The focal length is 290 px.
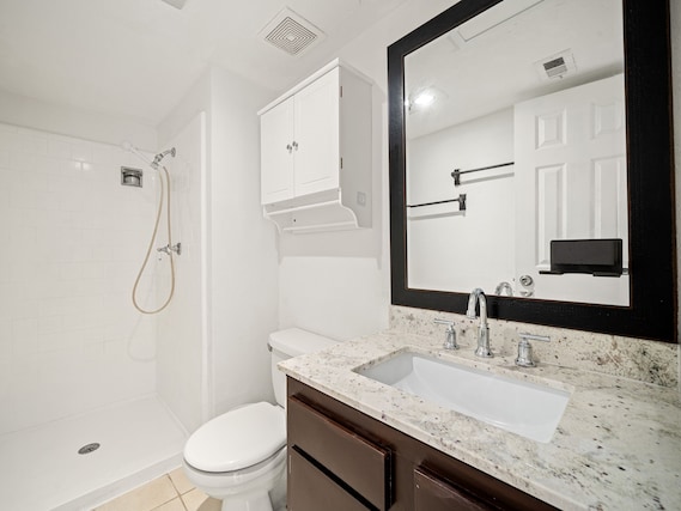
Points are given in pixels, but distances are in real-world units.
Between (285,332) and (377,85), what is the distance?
1423 millimetres

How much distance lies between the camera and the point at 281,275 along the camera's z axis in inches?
77.2

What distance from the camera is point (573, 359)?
895mm

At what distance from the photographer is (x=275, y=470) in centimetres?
120

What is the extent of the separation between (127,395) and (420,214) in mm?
2707

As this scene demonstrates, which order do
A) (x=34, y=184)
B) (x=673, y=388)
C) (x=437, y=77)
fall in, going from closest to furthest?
1. (x=673, y=388)
2. (x=437, y=77)
3. (x=34, y=184)

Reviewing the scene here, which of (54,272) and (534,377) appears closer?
(534,377)

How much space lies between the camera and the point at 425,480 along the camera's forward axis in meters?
0.58

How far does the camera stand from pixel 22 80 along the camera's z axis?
68.3 inches

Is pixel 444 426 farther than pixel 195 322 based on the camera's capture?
No

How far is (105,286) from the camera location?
226 cm

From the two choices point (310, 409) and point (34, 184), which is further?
point (34, 184)

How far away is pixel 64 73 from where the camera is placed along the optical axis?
1691mm

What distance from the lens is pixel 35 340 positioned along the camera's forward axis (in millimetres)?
1960

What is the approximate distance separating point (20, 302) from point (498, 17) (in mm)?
3147

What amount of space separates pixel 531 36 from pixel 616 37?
0.23m

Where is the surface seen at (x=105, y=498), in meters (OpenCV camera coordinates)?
(-1.22, 1.26, 1.45)

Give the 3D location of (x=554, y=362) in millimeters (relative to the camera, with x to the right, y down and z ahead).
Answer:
(644, 323, 922)

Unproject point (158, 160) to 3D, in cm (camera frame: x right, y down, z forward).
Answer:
(-132, -68, 204)

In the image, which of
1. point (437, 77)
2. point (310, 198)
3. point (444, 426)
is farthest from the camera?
point (310, 198)

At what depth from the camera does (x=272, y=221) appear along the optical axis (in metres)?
1.91

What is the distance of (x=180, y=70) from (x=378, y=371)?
2014 mm

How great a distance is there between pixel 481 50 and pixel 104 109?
2584 millimetres
